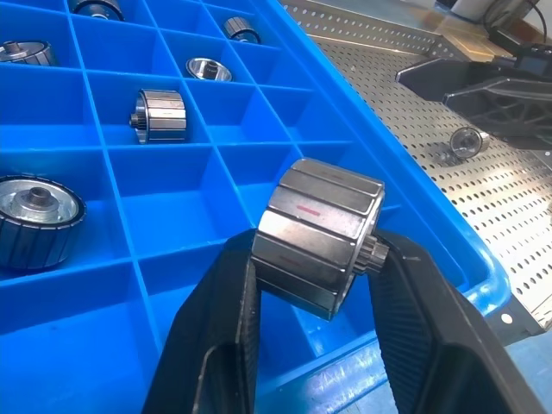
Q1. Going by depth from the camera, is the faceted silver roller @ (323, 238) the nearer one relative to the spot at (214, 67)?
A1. Yep

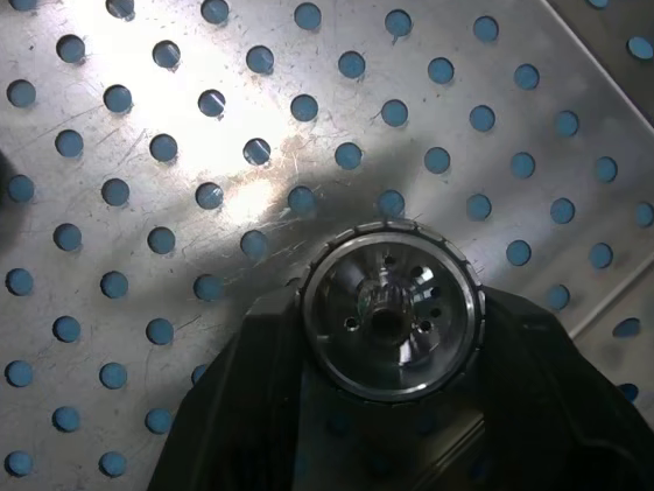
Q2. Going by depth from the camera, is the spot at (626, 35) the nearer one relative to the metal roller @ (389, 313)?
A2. Nope

